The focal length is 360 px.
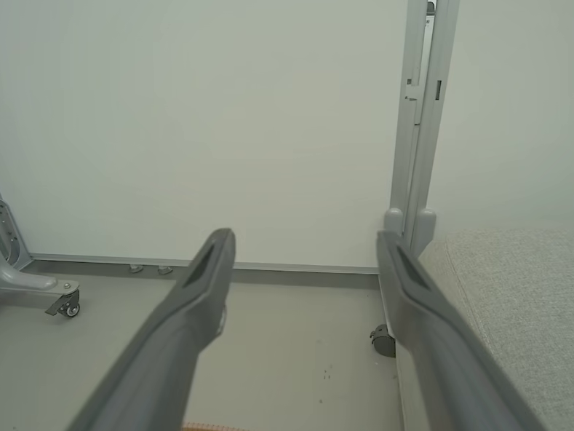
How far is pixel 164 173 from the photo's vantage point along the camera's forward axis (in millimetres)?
810

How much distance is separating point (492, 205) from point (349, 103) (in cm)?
37.1

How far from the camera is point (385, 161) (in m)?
0.73

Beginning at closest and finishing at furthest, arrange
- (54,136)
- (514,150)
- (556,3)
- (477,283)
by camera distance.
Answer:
(477,283), (556,3), (514,150), (54,136)

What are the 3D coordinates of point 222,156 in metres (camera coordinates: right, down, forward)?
(-0.140, -0.127, 0.774)

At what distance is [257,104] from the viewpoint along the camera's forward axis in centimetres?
71.3

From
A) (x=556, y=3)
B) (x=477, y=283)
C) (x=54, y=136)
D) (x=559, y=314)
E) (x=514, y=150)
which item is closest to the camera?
(x=559, y=314)

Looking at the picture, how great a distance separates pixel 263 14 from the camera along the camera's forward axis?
2.092 ft

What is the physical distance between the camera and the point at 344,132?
71.7cm

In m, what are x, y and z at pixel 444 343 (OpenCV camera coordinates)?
(0.032, 0.026, 0.072)

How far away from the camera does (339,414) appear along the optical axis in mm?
611

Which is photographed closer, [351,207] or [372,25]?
[372,25]

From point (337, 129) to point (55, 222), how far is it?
74.7 cm

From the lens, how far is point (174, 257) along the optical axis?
0.91 meters

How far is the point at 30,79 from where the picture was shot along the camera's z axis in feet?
2.45

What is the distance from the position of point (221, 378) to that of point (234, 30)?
0.66m

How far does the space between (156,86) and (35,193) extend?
444mm

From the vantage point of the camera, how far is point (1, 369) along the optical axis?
73.1cm

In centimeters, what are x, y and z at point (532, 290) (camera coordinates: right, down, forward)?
(24.7, 7.5, 35.3)

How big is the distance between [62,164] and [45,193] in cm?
10.7

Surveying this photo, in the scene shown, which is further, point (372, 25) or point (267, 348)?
point (267, 348)

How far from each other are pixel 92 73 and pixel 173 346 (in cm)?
81.8

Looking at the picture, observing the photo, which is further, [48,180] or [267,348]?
[48,180]
